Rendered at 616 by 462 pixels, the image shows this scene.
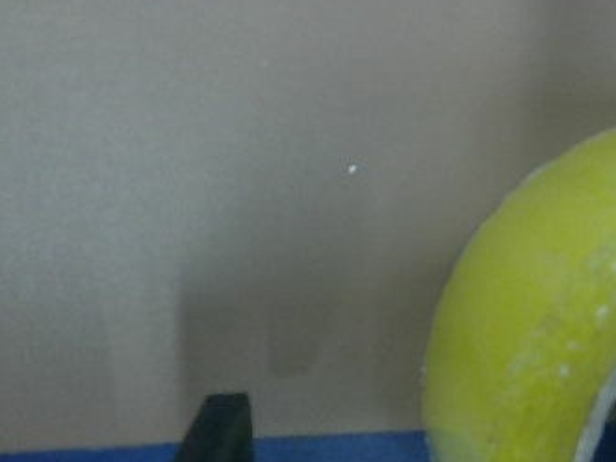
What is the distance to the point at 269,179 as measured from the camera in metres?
0.17

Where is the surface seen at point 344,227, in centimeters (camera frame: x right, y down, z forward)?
(0.7, -0.1, 16.8)

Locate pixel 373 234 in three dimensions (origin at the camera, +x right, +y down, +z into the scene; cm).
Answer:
(1.3, 0.1, 16.8)

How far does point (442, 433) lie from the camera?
0.500 ft

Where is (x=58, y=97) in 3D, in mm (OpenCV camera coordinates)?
(-44, -24, 163)

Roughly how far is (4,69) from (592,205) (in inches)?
4.14

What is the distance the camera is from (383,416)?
17.5 centimetres

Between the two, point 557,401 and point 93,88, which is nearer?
point 557,401

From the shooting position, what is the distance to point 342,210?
16.7 centimetres

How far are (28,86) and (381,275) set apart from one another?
0.07m

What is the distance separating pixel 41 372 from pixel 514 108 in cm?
10.3

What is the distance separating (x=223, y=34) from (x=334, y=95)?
0.02m

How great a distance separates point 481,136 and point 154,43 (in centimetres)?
6.3

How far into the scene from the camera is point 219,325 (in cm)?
17.1

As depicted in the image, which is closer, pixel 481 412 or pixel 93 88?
pixel 481 412

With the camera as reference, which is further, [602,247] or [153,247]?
[153,247]

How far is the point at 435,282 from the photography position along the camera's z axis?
170mm

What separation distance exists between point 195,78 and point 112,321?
0.05 meters

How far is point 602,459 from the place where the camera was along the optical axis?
174 mm

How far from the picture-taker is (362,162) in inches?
6.51

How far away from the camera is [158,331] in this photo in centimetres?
17.1
